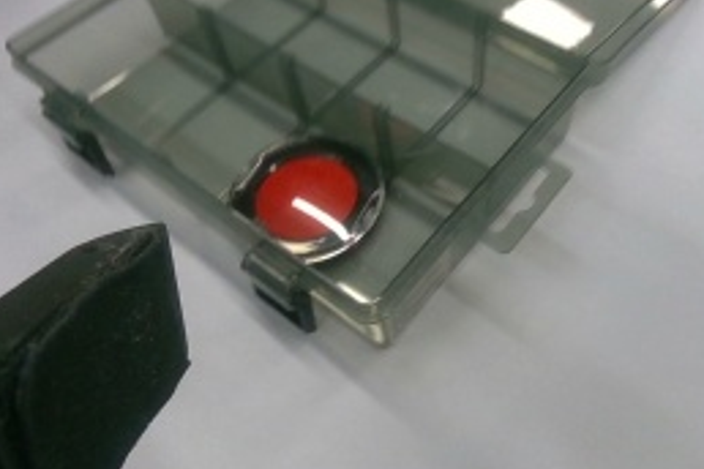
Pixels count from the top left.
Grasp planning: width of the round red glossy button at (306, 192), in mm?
Approx. 40 millimeters.
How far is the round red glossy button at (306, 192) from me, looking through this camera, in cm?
Approx. 23.6 centimeters.
